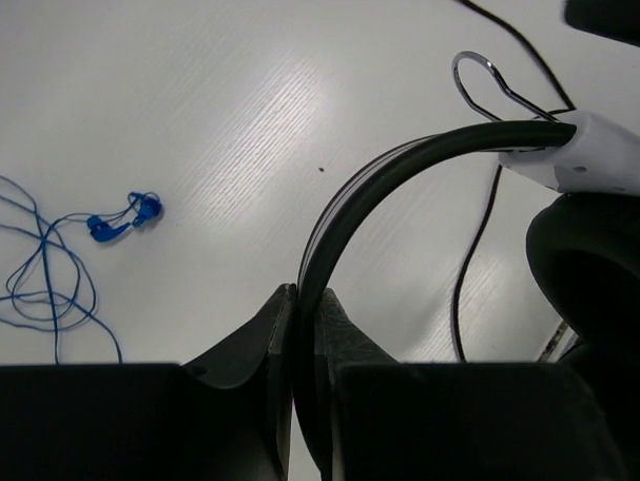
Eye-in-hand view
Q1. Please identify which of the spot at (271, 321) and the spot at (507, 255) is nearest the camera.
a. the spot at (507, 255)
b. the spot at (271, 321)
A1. b. the spot at (271, 321)

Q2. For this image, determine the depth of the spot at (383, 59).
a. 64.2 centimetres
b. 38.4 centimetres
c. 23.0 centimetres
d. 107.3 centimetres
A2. b. 38.4 centimetres

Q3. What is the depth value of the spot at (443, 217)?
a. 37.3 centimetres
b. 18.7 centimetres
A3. a. 37.3 centimetres

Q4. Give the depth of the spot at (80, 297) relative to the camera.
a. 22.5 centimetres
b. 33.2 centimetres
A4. b. 33.2 centimetres

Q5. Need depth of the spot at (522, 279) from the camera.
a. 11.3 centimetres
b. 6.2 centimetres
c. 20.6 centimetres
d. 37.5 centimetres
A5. d. 37.5 centimetres

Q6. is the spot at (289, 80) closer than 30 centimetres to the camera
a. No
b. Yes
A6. a. No

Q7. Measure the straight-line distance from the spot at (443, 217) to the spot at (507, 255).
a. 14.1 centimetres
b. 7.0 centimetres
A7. b. 7.0 centimetres

